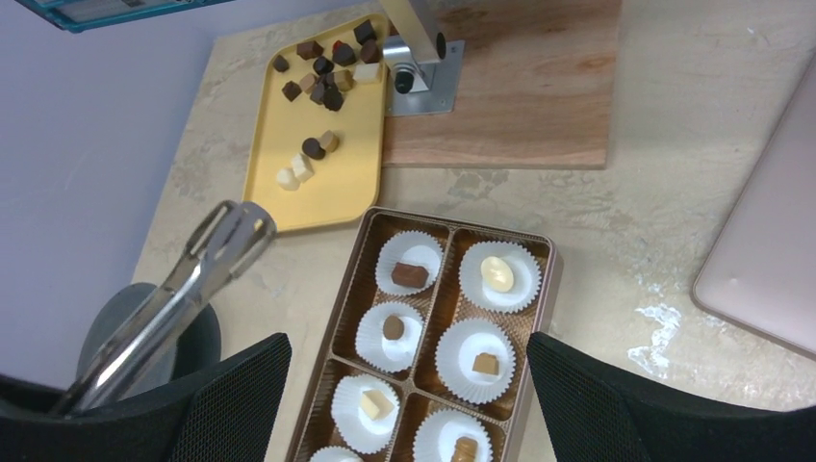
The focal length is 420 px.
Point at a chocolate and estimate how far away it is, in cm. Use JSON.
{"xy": [409, 276], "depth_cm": 44.0}
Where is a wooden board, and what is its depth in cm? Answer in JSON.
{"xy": [528, 119], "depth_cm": 44.4}
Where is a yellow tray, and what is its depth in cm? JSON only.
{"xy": [332, 199], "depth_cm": 52.4}
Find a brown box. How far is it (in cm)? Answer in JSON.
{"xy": [440, 303], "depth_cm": 40.1}
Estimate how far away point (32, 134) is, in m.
0.58
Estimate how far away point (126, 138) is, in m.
0.69
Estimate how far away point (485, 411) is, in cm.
36.2
